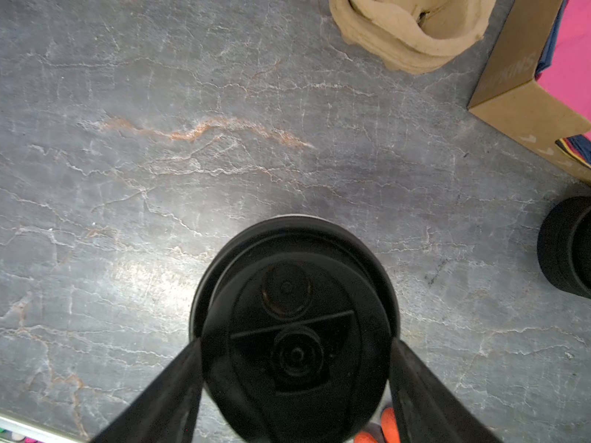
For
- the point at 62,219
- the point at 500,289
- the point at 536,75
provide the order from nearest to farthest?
the point at 536,75 → the point at 62,219 → the point at 500,289

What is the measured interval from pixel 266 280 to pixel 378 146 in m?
0.18

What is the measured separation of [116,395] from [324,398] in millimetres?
225

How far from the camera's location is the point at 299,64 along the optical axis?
0.21m

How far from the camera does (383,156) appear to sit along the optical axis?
0.732 ft

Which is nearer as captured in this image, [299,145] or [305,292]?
[305,292]

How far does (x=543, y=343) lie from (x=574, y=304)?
49 millimetres

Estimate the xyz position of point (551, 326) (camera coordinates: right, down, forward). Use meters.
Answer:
(0.255, 0.098, 0.251)

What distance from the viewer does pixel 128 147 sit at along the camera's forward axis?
0.20 meters

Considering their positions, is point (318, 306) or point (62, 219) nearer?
point (318, 306)

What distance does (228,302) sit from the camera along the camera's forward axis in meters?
0.09

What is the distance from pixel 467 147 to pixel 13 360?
0.43m

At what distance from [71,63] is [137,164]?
0.09 m

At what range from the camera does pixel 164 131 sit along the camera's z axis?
206 millimetres

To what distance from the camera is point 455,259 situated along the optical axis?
0.777ft

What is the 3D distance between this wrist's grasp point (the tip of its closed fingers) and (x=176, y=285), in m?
0.16

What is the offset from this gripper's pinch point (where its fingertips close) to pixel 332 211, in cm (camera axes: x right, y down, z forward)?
(3.5, -5.6, 12.7)

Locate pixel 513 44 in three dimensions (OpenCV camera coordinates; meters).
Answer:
(0.177, -0.135, 0.197)

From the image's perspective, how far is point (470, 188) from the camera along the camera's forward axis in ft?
0.76

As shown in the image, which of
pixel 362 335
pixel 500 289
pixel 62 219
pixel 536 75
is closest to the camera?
pixel 362 335

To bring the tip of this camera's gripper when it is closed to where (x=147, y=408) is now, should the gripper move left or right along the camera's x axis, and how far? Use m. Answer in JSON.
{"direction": "left", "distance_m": 0.036}

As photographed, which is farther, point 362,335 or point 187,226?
point 187,226

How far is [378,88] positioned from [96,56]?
0.24m

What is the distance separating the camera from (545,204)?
0.24 metres

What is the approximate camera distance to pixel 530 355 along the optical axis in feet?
0.83

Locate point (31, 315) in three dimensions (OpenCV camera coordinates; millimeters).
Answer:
(-219, 73, 209)

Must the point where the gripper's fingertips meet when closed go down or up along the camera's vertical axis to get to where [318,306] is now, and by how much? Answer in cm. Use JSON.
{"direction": "up", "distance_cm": 1.8}
